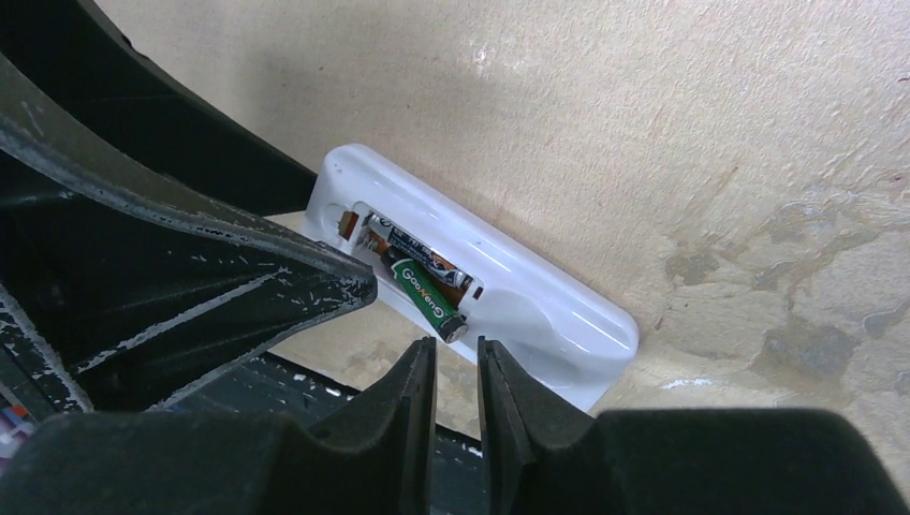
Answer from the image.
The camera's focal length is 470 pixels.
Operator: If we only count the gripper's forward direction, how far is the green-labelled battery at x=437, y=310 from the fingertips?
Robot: roughly 0.6 in
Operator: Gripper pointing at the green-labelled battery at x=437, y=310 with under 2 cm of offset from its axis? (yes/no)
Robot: yes
